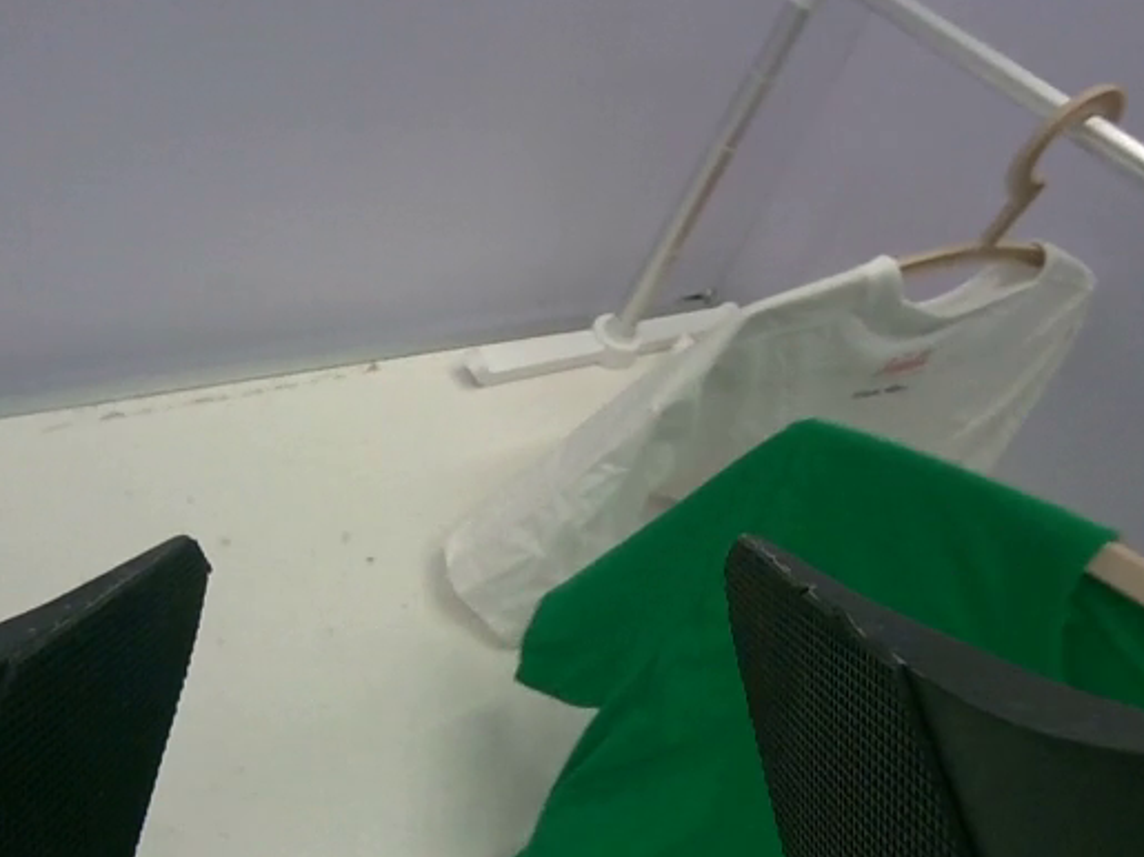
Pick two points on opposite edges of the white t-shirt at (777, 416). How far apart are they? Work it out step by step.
Physical size ≈ 56.4 cm
Edge pixels: (450, 536), (1085, 305)
Size in the image = √((1085 - 450)² + (536 - 305)²) = 676 px
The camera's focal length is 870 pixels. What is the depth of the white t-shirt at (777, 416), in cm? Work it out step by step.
Distance = focal length · physical size / size in the image = 870 · 56.4 / 676 = 72.6 cm
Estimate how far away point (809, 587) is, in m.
0.115
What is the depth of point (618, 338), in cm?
91.0
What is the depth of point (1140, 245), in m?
0.703
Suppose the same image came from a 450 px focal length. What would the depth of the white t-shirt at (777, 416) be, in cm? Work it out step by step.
Distance = focal length · physical size / size in the image = 450 · 56.4 / 676 = 37.5 cm
